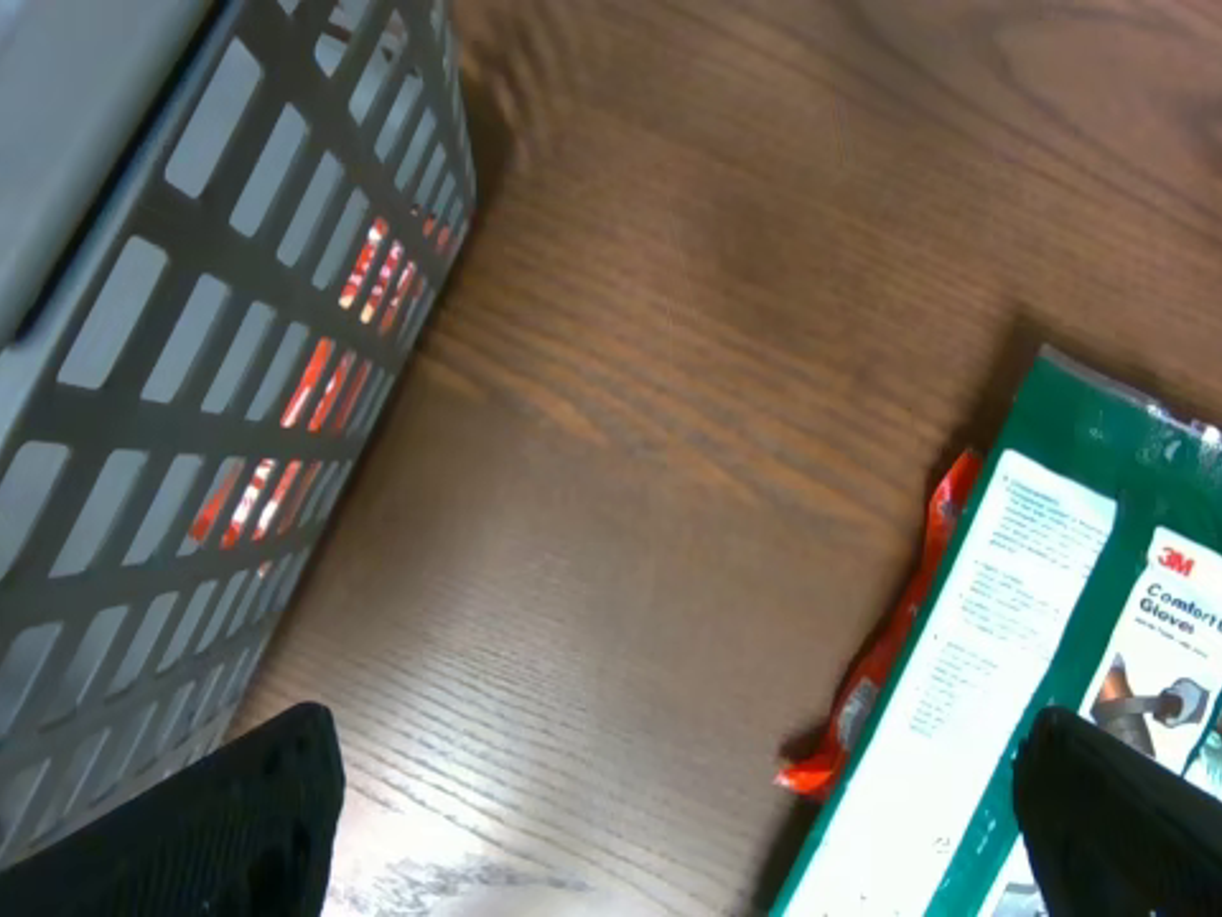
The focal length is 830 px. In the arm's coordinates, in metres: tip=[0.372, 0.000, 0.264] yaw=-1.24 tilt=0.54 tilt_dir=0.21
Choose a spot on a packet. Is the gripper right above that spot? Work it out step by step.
Packet: at (810, 775)
Going straight down, the gripper lands at: (626, 585)
Offset right in the image ~ 0.081 m
Offset up in the image ~ -0.082 m
Image right, in the arm's axes = (cos(yaw), sin(yaw)) = (cos(-1.24), sin(-1.24)) = (0.325, -0.946)
Image up, in the arm's axes = (-sin(yaw), cos(yaw)) = (0.946, 0.325)
Move = offset right * image right + offset up * image up = 0.081 * (0.325, -0.946) + (-0.082) * (0.946, 0.325) = (-0.051, -0.103) m
Goal = tip + move = (0.372, 0.000) + (-0.051, -0.103) = (0.321, -0.103) m
Length of the move = sqrt((-0.051)**2 + (-0.103)**2) = 0.115 m
Lined up (within 0.02 m)? 0.115 >= 0.02, so no
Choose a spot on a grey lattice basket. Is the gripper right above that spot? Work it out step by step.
Grey lattice basket: at (98, 475)
Going straight down, the gripper lands at: (626, 585)
Offset right in the image ~ -0.102 m
Offset up in the image ~ 0.034 m
Image right, in the arm's axes = (cos(yaw), sin(yaw)) = (cos(-1.24), sin(-1.24)) = (0.325, -0.946)
Image up, in the arm's axes = (-sin(yaw), cos(yaw)) = (0.946, 0.325)
Move = offset right * image right + offset up * image up = -0.102 * (0.325, -0.946) + 0.034 * (0.946, 0.325) = (-0.001, 0.108) m
Goal = tip + move = (0.372, 0.000) + (-0.001, 0.108) = (0.371, 0.108) m
Length of the move = sqrt((-0.001)**2 + 0.108**2) = 0.108 m
Lined up (within 0.02 m)? 0.108 >= 0.02, so no
